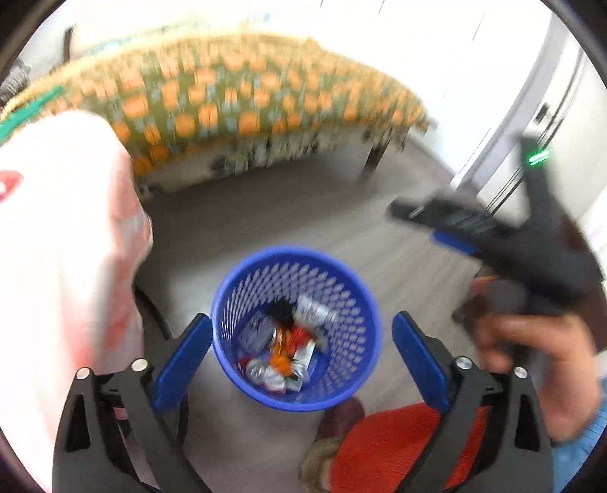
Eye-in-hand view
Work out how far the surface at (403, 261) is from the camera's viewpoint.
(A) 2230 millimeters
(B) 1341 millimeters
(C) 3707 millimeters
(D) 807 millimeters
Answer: (D) 807 millimeters
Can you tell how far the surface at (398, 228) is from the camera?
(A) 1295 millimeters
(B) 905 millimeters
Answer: (B) 905 millimeters
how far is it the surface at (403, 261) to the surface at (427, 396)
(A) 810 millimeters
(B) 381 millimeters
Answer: (A) 810 millimeters
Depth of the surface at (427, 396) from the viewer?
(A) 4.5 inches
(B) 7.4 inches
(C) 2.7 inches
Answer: (C) 2.7 inches
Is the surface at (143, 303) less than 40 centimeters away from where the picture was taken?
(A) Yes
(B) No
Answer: (B) No
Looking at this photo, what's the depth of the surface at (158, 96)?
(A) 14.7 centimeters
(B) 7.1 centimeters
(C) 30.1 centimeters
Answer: (C) 30.1 centimeters
